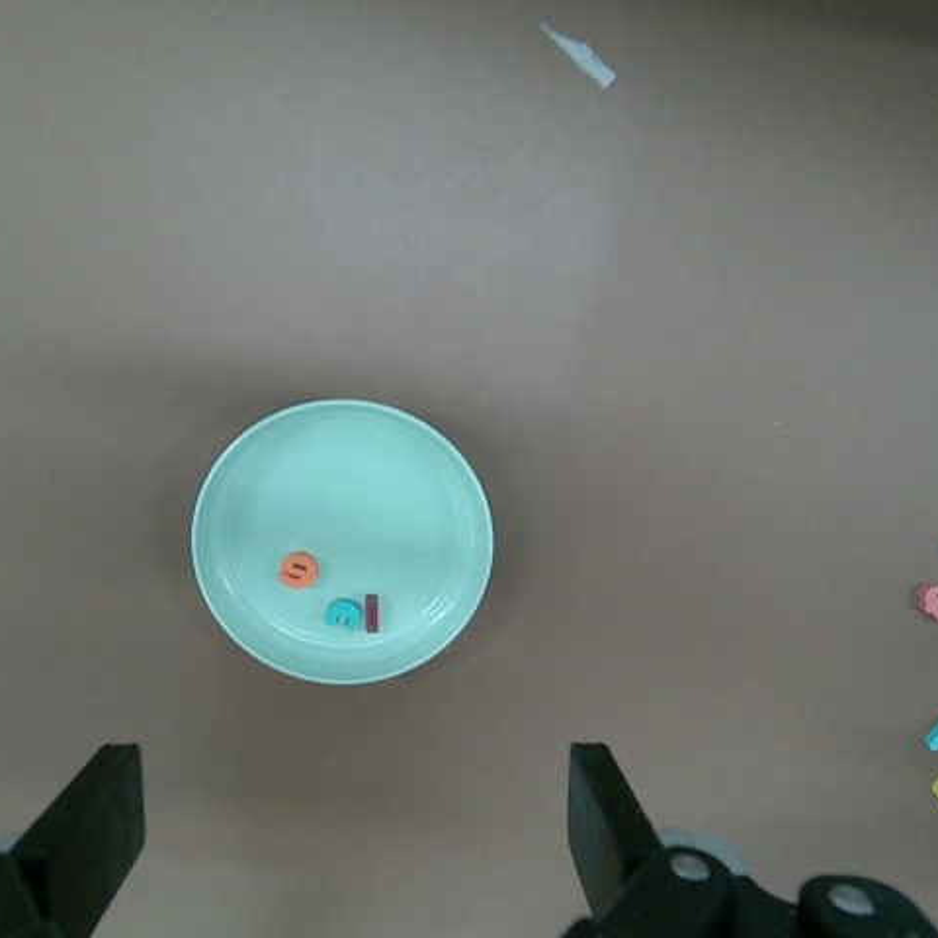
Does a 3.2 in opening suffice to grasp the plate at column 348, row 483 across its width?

No.

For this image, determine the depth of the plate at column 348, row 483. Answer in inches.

20.1 in.

